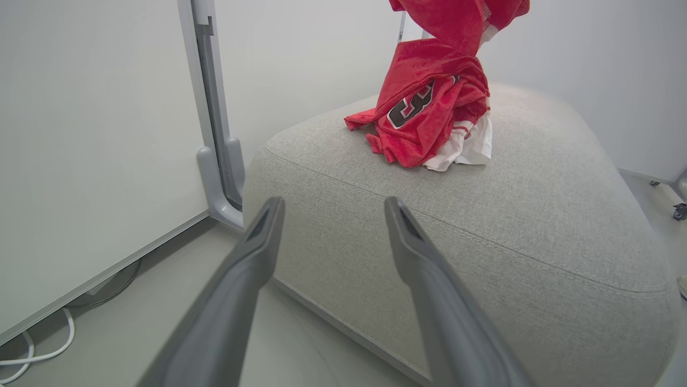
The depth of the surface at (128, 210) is fifty centimetres.
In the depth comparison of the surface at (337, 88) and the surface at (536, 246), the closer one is the surface at (536, 246).
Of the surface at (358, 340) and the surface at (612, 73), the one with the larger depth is the surface at (612, 73).
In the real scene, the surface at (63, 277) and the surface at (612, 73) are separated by one hundred fifty-eight centimetres, point to point.
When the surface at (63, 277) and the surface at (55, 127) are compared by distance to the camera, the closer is the surface at (55, 127).
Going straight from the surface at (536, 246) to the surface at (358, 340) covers thirty-one centimetres.
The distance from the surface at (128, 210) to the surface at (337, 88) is seventy-seven centimetres.
